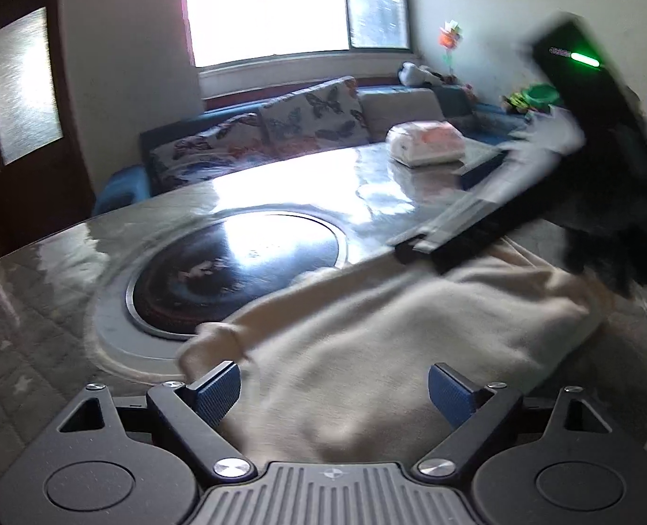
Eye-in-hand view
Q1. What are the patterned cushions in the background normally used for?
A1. Leaning on or sitting comfortably

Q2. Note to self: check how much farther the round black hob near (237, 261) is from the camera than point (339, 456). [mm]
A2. 218

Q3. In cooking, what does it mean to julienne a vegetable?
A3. Cut it into thin strips

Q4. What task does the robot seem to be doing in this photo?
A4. Handling a cloth on a table

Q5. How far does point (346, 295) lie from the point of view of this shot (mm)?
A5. 246

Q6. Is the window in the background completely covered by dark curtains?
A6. No, it's uncovered

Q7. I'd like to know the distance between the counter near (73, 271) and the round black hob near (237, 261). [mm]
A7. 249

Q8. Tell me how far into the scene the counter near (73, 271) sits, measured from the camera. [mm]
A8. 383

